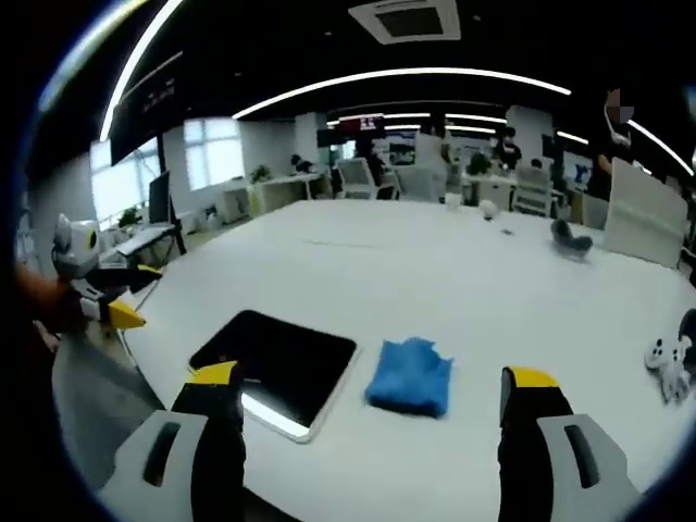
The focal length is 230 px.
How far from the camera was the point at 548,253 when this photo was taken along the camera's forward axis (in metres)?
0.527

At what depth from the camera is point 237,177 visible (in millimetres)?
4171

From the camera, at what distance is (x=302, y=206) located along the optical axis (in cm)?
124.2

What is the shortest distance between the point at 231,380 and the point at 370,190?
7.958 ft

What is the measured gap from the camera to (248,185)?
12.603ft

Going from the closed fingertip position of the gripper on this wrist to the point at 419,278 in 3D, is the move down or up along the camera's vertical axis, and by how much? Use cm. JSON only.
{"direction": "up", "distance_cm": 2.8}

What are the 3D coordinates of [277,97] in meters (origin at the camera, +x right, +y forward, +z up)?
(-1.925, 3.921, 3.841)

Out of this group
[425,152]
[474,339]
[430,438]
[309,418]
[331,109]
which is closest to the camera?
[430,438]

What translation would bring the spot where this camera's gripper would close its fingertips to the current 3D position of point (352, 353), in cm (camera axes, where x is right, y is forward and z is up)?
(-2.4, 15.8, -6.1)

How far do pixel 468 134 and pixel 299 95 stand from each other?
4.337 metres

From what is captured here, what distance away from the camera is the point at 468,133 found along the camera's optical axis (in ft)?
15.106

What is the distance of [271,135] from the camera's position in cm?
544.6

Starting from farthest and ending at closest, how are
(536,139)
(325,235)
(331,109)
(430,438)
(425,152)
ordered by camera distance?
(331,109)
(536,139)
(425,152)
(325,235)
(430,438)

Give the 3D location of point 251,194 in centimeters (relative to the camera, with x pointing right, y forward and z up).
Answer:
(-206.9, 379.0, 134.2)

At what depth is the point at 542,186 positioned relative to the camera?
81.90 inches

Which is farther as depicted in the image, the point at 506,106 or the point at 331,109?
the point at 331,109

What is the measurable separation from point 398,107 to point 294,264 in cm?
622.2

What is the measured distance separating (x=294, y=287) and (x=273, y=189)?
398.3 centimetres

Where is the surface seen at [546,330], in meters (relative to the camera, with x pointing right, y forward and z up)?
(0.304, 0.277, -0.106)

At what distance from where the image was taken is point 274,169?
18.611 ft

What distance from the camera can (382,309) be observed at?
37.9 cm

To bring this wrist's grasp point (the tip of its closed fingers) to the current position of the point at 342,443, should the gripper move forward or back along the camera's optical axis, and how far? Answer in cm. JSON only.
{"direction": "forward", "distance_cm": 5.2}

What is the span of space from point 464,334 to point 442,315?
5.4cm

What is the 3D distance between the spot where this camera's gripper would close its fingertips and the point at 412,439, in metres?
0.135

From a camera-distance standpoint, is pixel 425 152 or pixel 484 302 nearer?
pixel 484 302

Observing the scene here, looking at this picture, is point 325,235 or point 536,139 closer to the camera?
point 325,235

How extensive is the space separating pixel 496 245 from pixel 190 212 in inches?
206.03
